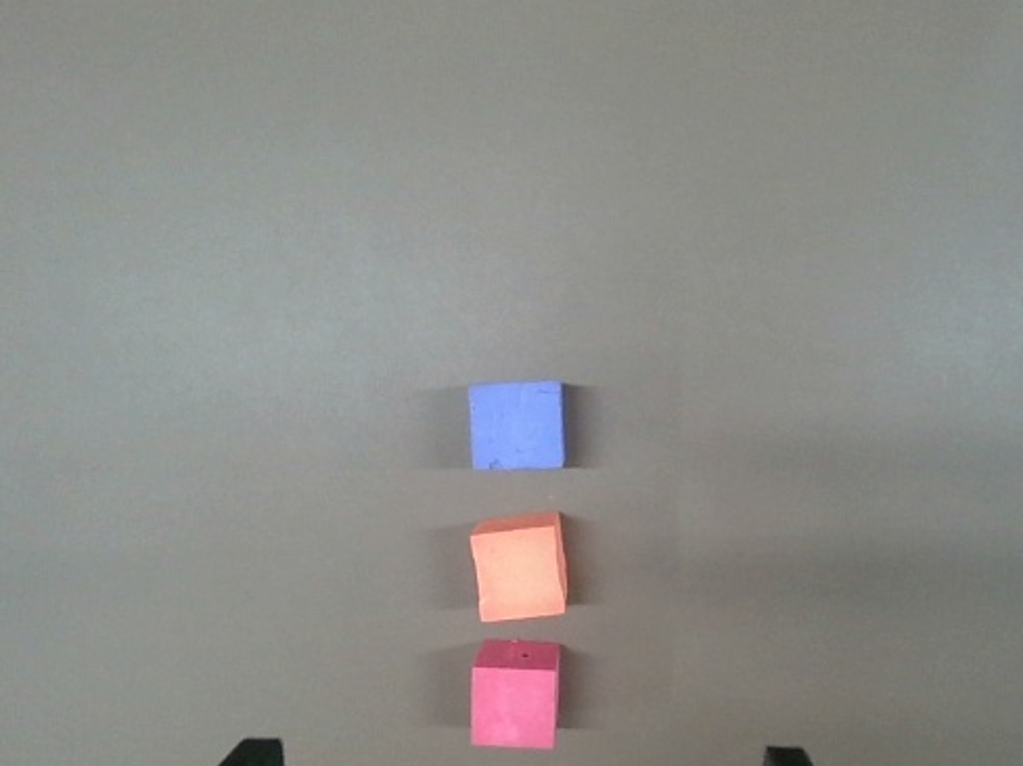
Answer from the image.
1. Is the block near (515, 674) thinner than 0.03 metres across?
A: No
B: Yes
A
2. For reaching the block near (515, 674), does the blue-purple cube near (515, 415) go up or down in the picture?
A: up
B: down
B
